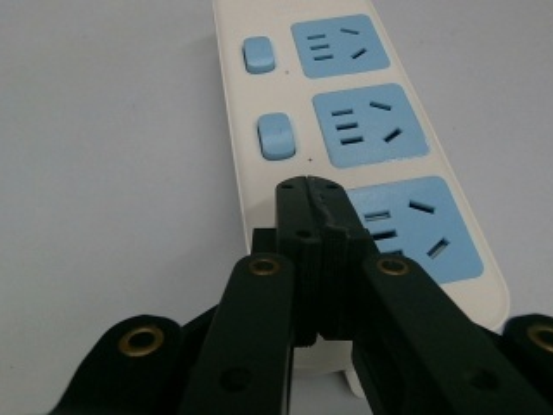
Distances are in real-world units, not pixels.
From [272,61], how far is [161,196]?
0.070 meters

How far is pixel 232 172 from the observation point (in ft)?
0.521

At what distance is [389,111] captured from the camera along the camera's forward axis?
13.3 cm

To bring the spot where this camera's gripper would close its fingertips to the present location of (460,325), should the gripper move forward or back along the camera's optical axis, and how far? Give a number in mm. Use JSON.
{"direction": "back", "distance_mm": 55}

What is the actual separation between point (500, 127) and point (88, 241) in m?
0.180

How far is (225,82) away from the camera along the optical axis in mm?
146

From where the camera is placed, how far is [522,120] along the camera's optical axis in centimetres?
16.7

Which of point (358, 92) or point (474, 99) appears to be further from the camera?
point (474, 99)

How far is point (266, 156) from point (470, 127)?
0.100 meters

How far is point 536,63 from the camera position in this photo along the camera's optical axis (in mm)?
184

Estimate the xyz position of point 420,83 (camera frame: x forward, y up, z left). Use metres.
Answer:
(0.179, 0.059, -0.069)

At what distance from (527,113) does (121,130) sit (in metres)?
0.185

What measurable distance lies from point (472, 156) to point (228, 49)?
11.2cm

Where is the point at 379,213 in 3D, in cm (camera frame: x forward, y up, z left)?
(11.4, -0.2, -3.1)

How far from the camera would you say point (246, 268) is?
7.1 cm

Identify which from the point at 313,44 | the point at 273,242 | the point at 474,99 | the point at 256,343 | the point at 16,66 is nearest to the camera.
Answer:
the point at 256,343

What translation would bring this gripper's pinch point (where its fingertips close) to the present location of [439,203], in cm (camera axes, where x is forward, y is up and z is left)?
(0.2, 0.9, -4.0)

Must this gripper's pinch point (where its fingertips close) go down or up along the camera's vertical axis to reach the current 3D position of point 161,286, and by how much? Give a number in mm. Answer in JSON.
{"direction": "down", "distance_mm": 21}

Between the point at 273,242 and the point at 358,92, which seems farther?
the point at 358,92

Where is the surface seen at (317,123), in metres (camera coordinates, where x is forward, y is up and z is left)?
(0.132, 0.029, -0.014)

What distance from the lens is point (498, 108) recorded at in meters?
0.171

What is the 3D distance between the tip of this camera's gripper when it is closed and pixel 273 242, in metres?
0.031

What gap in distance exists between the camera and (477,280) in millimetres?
103

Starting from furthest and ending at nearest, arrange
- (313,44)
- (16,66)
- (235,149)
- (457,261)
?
(16,66) → (313,44) → (235,149) → (457,261)

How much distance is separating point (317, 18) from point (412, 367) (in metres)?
0.147

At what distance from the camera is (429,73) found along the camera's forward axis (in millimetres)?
182

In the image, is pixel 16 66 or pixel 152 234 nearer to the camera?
pixel 152 234
